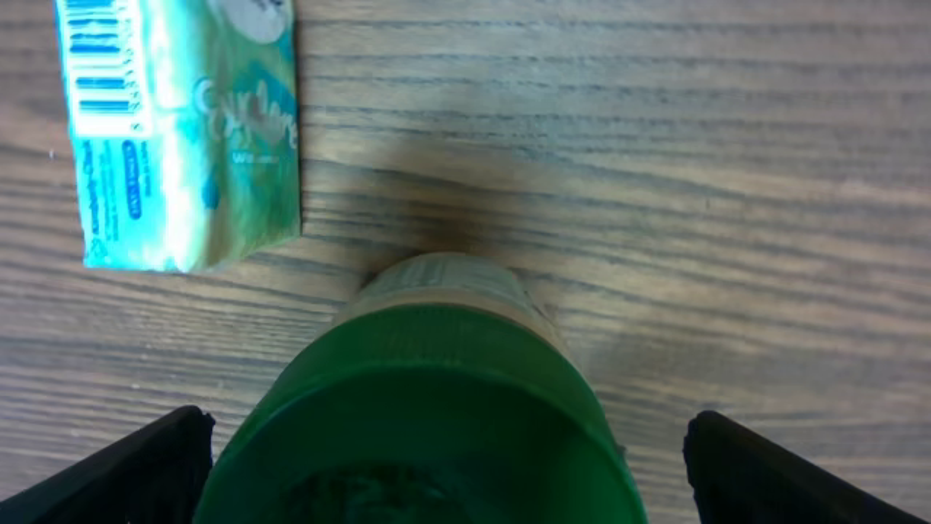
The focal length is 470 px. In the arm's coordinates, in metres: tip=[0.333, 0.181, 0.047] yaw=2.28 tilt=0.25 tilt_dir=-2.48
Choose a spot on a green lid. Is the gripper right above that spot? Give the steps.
Green lid: at (431, 398)
Where the gripper would land: (459, 340)
Gap right in the picture ≈ -0.004 m
Gap up in the picture ≈ 0.022 m (measured in the arm's xy plane; from this camera angle, the point appears below the landing spot)
Picture right, in the arm's axes = (cos(yaw), sin(yaw)) = (cos(2.28), sin(2.28)) = (-0.651, 0.759)
Picture up, in the arm's axes = (-sin(yaw), cos(yaw)) = (-0.759, -0.651)
Move = gap right × picture right + gap up × picture up = -0.004 × (-0.651, 0.759) + 0.022 × (-0.759, -0.651) = (-0.014, -0.017) m
Target = tip + move = (0.333, 0.181) + (-0.014, -0.017) = (0.319, 0.164) m
Length of the move = √((-0.014)² + (-0.017)²) = 0.022 m
Lined up (within 0.02 m)? 0.022 ≥ 0.02, so no
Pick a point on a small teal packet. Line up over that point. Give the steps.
Small teal packet: at (179, 64)
Where the gripper would land: (459, 340)
Gap right in the picture ≈ -0.053 m
Gap up in the picture ≈ 0.070 m
Picture right, in the arm's axes = (cos(yaw), sin(yaw)) = (cos(2.28), sin(2.28)) = (-0.651, 0.759)
Picture up, in the arm's axes = (-sin(yaw), cos(yaw)) = (-0.759, -0.651)
Move = gap right × picture right + gap up × picture up = -0.053 × (-0.651, 0.759) + 0.070 × (-0.759, -0.651) = (-0.019, -0.086) m
Target = tip + move = (0.333, 0.181) + (-0.019, -0.086) = (0.314, 0.095) m
Length of the move = √((-0.019)² + (-0.086)²) = 0.088 m
Lined up already (within 0.02 m)? 0.088 ≥ 0.02, so no
